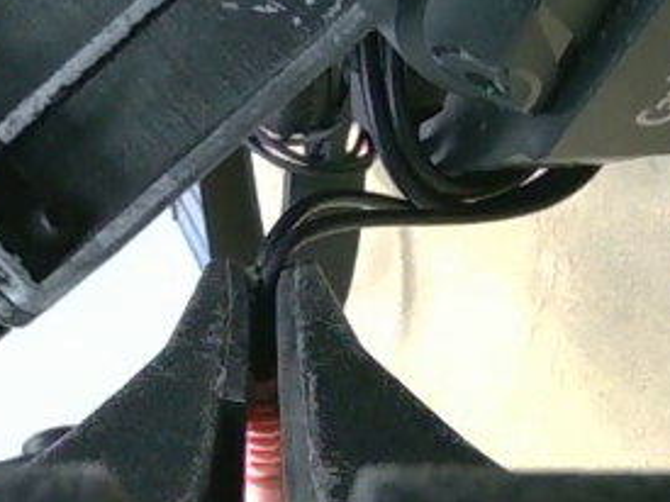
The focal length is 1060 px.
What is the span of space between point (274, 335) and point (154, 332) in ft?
2.221

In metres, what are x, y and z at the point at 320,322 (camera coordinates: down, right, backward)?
(0.008, -0.002, -0.116)

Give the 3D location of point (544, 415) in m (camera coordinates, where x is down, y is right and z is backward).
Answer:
(0.040, 0.051, -0.268)

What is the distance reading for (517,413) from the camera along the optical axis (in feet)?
0.926

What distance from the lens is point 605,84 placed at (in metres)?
0.112

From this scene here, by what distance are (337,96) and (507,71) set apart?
192 mm

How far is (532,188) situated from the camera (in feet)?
0.533

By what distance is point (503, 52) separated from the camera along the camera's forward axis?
0.108 meters

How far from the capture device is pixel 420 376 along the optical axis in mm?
349

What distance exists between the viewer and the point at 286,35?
0.144 metres

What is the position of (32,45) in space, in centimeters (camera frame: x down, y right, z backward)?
(-3.0, -4.4, -15.1)

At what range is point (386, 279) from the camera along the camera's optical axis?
1.173 ft

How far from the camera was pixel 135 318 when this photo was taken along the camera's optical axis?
2.522 ft

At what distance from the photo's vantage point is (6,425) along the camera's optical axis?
2.526 feet

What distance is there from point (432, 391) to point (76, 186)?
20.5 cm
